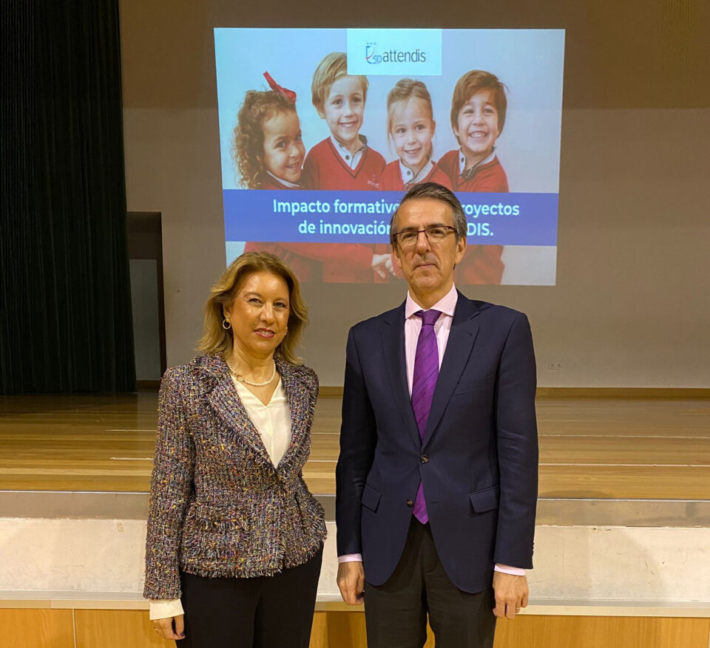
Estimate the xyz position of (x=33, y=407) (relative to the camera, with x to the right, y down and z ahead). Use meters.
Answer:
(-2.54, 0.66, 4.89)

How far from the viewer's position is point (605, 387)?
5.44 metres

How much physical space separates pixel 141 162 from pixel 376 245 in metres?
2.19

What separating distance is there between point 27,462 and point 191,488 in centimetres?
200

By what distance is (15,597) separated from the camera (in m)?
2.16

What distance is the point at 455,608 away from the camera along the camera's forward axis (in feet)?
4.38

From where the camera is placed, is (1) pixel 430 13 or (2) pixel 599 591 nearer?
(2) pixel 599 591

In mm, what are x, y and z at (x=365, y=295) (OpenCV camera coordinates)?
(92, -247, 5301)

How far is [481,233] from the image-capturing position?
5.00m

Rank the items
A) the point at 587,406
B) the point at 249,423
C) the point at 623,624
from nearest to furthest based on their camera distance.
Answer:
1. the point at 249,423
2. the point at 623,624
3. the point at 587,406

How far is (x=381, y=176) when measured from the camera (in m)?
4.98

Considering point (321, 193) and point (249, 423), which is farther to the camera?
point (321, 193)

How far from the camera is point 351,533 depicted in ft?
4.68

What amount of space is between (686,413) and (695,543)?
2.77 m

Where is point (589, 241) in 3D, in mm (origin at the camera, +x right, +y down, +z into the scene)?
(2010, -705, 5312)

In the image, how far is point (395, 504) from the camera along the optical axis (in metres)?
1.34

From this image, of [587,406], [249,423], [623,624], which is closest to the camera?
[249,423]

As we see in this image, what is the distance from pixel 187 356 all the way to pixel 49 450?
2.30 m

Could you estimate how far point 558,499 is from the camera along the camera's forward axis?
7.26ft

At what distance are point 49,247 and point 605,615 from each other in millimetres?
5252

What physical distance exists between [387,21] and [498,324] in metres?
4.40

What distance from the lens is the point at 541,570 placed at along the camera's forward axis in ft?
7.07
